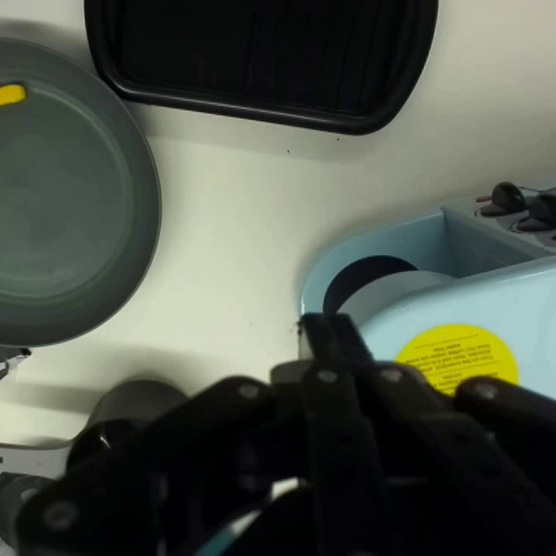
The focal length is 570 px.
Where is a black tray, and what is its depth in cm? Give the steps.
Location: (294, 62)
Opposite edges: (96, 67), (422, 67)
Apparent size = 422 - 96 = 326 px
Physical size ≈ 24.6 cm
Depth = focal length * physical size / apparent size = 570 * 24.6 / 326 = 43.0 cm
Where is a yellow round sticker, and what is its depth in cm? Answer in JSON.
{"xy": [455, 352], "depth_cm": 29.1}
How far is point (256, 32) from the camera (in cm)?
44.0
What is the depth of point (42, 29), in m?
0.45
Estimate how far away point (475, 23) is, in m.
0.44
